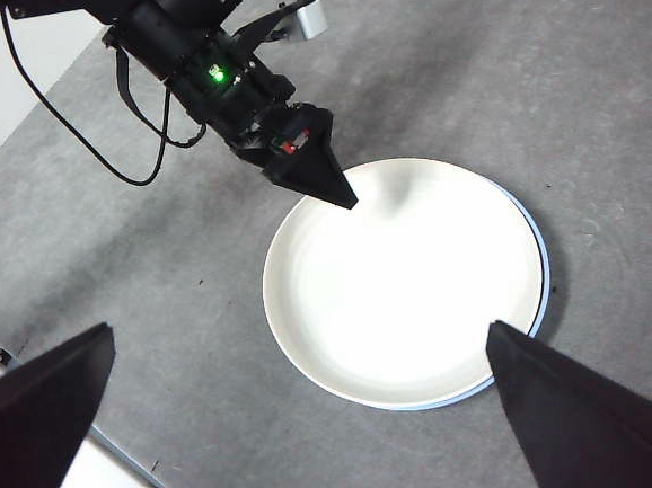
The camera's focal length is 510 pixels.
Q1. Estimate the distance from the camera to the white plate at (x=404, y=286). (Unit: millimetres) Leave out the unit.
A1. 396

Q2. In order to align with the white plate at (x=404, y=286), should the arm translate left or right?
A2. right

